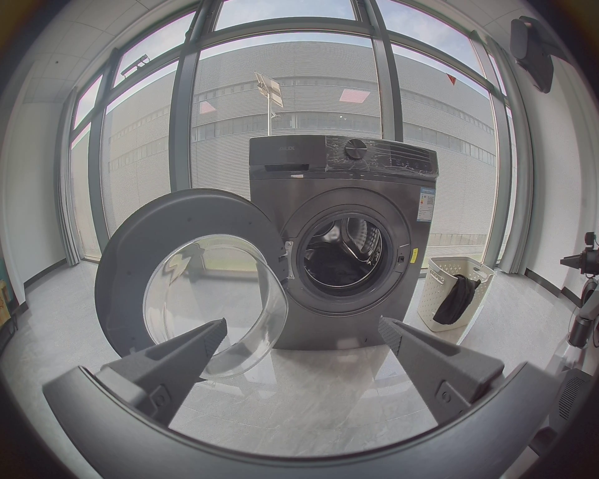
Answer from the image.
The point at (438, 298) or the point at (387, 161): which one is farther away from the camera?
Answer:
The point at (438, 298).
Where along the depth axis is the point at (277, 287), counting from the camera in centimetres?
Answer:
34 cm.
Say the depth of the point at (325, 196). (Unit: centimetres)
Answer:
45 cm.
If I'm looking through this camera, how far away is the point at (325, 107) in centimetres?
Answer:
86 cm.
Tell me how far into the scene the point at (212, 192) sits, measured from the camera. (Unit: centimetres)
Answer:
27 cm.
